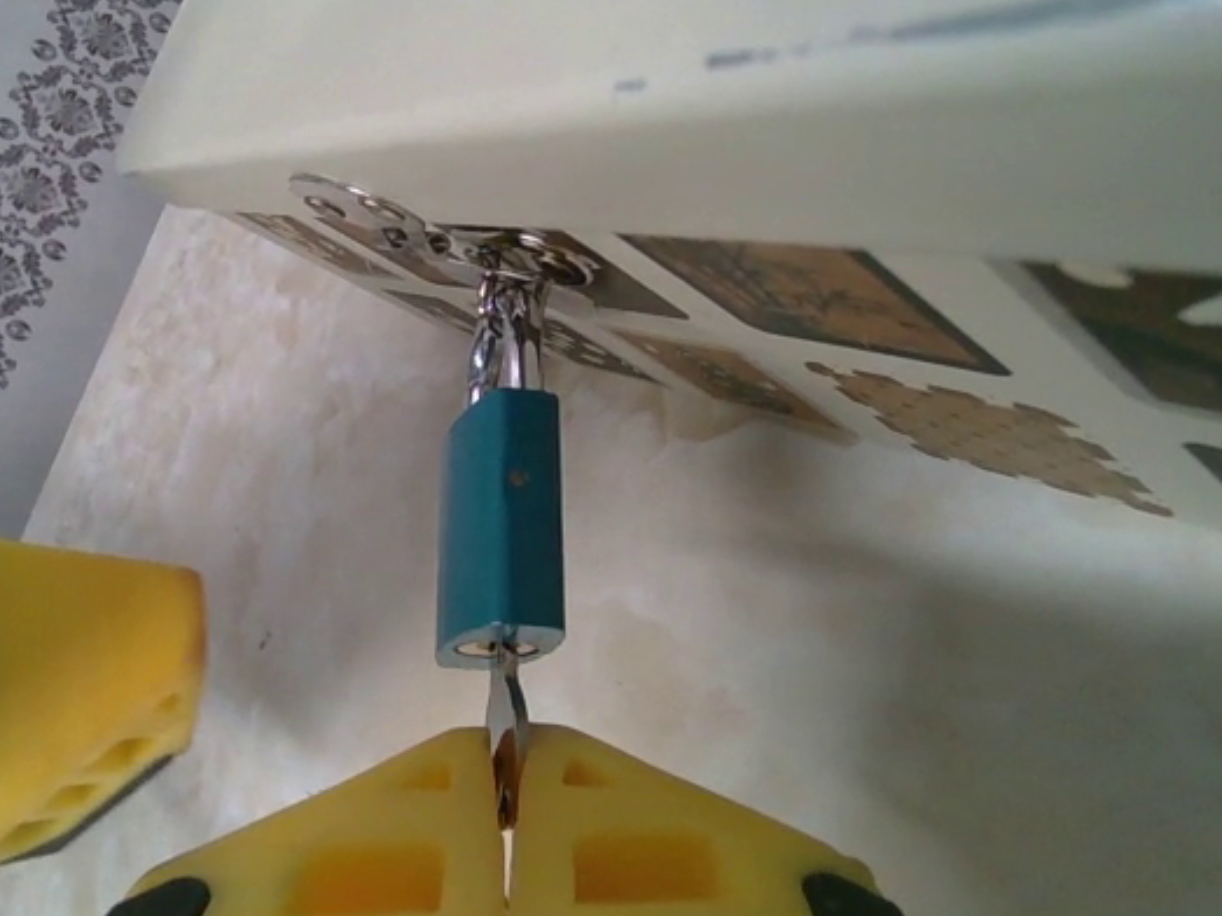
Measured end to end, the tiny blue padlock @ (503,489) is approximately 0.025 metres.
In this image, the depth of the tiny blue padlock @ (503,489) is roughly 0.089 metres.
